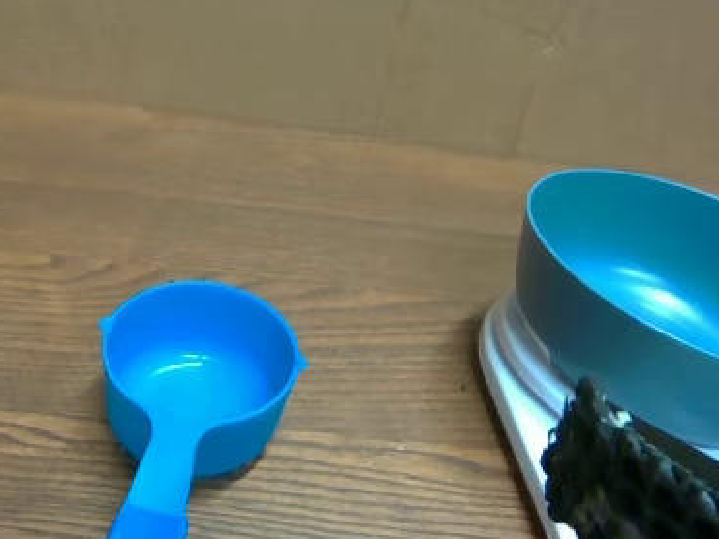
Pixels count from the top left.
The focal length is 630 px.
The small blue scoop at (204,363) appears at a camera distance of 12.5 inches.
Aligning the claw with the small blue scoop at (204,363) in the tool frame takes 1.3 inches to the left and 5.5 inches down.
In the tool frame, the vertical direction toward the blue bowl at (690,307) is down.
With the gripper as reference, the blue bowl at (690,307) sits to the right.
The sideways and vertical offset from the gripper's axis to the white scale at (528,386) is 5.1 inches to the right and 5.9 inches down.
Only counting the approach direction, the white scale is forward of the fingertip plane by 6.8 inches.
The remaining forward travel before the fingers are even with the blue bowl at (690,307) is 9.1 inches.
